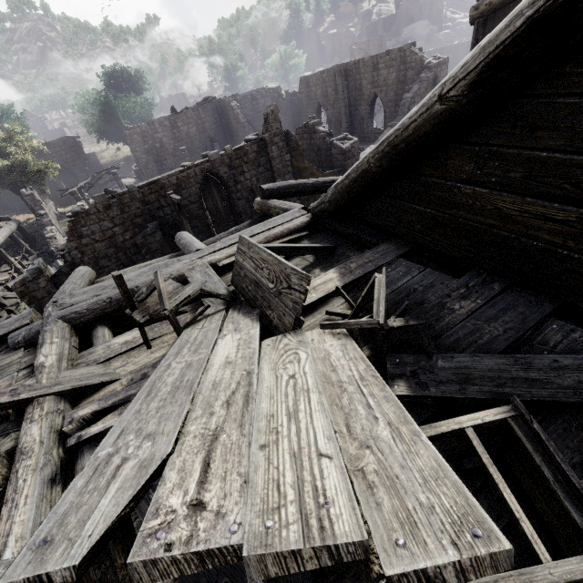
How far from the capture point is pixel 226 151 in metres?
15.9

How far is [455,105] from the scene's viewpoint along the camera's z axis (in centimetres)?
240

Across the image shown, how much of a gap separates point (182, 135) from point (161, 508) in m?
37.1

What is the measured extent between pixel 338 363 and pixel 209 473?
3.46ft

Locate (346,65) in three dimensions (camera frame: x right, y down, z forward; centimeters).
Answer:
(523, -2148, 2766)

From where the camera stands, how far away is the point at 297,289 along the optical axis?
8.52ft

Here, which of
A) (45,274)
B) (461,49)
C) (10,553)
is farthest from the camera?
(461,49)

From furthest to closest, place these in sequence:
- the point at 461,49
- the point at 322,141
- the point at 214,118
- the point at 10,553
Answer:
the point at 461,49 → the point at 214,118 → the point at 322,141 → the point at 10,553

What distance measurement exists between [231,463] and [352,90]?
114ft

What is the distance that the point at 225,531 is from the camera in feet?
2.99

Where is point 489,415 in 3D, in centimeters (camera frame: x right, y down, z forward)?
(95, 59, 139)

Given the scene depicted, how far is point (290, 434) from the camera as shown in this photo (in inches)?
50.7

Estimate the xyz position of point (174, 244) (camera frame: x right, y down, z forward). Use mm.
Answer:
(-6550, -2625, 16312)

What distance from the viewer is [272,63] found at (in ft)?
262

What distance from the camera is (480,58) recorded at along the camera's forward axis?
6.93 feet

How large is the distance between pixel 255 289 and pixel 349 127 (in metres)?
33.1

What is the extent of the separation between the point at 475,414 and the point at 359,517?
0.86 m

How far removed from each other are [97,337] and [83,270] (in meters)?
3.04

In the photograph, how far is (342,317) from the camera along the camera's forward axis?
2971 mm

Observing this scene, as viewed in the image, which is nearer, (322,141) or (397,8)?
(322,141)

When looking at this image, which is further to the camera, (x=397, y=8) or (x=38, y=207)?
(x=397, y=8)

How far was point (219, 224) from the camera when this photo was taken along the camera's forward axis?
17750 mm

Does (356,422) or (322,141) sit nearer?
(356,422)
